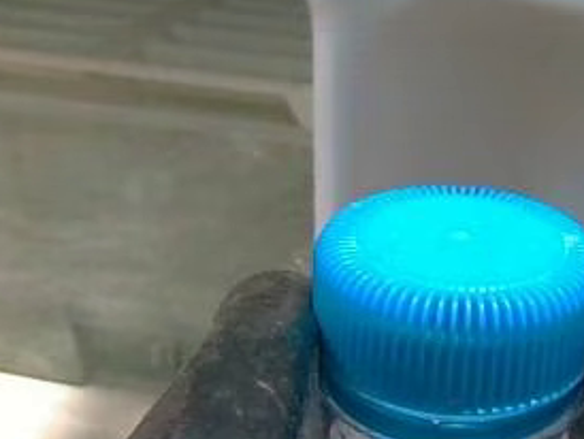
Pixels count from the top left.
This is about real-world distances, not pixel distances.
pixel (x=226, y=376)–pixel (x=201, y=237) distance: 18.6 in
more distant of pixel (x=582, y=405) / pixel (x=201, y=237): pixel (x=201, y=237)
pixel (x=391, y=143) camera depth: 8.3 in
